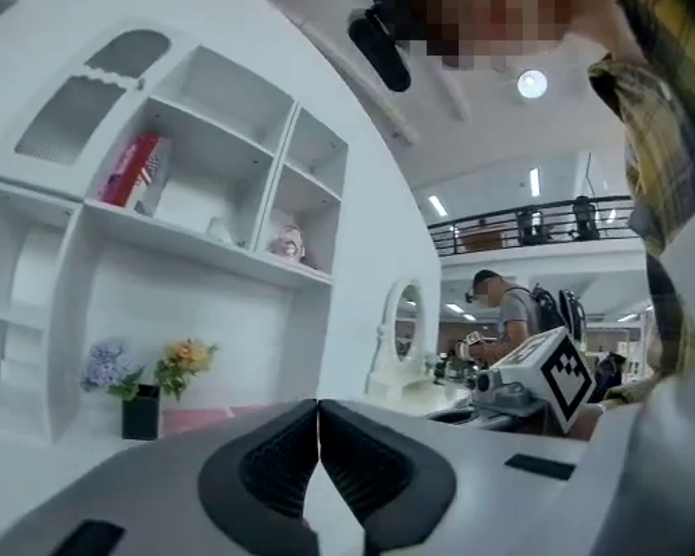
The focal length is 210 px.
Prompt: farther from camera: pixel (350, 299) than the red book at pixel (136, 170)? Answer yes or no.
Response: Yes

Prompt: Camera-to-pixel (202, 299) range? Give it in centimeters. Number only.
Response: 56.4

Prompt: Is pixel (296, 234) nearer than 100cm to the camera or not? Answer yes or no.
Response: Yes

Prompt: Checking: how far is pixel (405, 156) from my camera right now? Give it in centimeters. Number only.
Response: 462.0

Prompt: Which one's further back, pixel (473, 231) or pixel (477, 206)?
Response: pixel (477, 206)

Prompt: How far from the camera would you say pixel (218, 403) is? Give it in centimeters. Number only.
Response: 54.3

